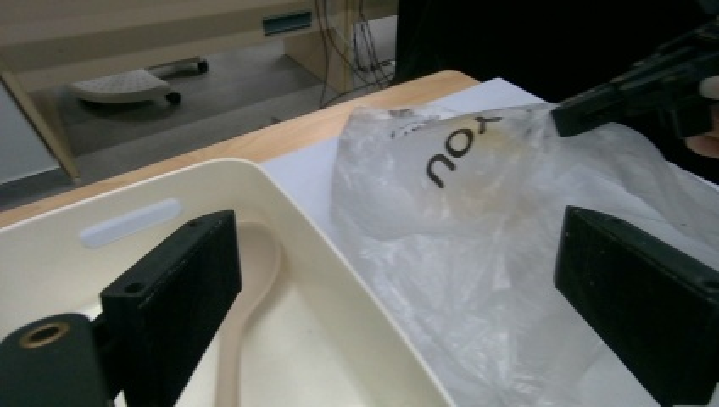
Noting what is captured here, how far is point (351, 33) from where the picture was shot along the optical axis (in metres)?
1.60

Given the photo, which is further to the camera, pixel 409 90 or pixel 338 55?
pixel 338 55

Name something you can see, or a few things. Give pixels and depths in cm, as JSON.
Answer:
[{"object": "plastic bag", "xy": [473, 255], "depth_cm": 34.1}, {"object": "tub", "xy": [339, 280], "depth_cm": 24.1}]

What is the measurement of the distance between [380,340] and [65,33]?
4.387 feet

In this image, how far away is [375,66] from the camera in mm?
1874

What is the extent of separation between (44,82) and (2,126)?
0.571 feet

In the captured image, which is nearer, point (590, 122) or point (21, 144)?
point (590, 122)

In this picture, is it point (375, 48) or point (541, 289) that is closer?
point (541, 289)

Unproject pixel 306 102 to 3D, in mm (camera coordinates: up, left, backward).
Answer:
(469, 249, -1708)

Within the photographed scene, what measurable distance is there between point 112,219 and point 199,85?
1.72 meters

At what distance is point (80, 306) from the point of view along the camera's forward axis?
11.43 inches

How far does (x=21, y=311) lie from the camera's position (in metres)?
0.25

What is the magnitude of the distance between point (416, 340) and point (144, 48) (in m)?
1.33

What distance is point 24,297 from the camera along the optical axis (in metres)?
0.25

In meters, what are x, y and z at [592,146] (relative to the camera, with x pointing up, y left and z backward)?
(0.045, -0.182, -0.286)

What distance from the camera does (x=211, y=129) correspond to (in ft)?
4.99

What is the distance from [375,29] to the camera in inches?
68.07

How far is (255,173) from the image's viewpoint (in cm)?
29.3
